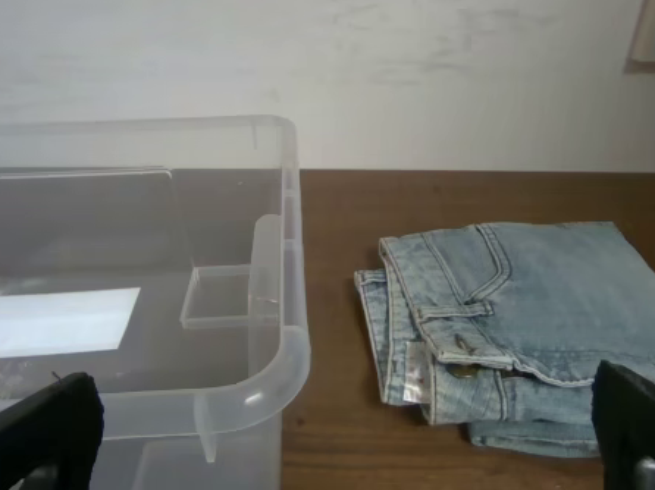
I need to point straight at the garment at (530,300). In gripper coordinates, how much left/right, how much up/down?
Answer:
0.141 m right; 0.114 m down
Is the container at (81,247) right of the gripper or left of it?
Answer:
Left
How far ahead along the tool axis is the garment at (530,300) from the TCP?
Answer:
Approximately 0.209 m
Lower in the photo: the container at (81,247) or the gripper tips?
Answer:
The gripper tips
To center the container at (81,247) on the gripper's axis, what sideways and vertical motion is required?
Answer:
0.210 m left; 0.114 m down
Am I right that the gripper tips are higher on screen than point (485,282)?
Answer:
No
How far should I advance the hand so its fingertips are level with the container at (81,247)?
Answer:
Approximately 0.285 m
